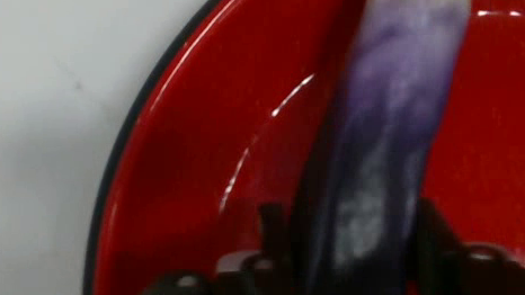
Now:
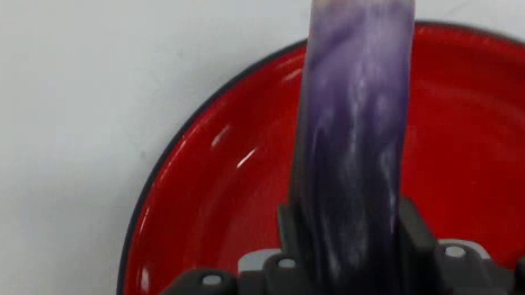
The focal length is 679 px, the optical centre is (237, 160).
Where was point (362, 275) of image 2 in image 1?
moved
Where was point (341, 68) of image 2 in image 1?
moved
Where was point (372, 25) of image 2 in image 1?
moved
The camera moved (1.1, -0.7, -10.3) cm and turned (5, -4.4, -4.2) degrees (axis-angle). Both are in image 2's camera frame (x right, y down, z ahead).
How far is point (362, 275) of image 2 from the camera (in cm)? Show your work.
Same point in image 1: it moved, so can't triangulate
Depth ≈ 16.2 cm
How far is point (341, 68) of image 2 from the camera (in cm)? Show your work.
Same point in image 1: it moved, so can't triangulate
Depth ≈ 16.0 cm
